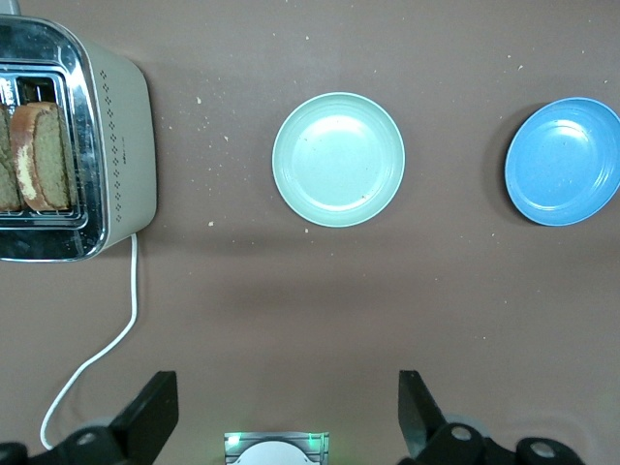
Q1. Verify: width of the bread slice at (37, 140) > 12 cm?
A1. Nope

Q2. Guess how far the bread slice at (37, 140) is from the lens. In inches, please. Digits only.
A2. 13.5

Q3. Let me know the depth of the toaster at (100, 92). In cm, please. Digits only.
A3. 39.4

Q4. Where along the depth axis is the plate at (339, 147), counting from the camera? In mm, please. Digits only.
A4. 572

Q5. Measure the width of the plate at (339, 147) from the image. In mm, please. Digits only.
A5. 198

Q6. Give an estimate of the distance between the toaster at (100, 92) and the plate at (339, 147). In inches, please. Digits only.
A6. 12.6

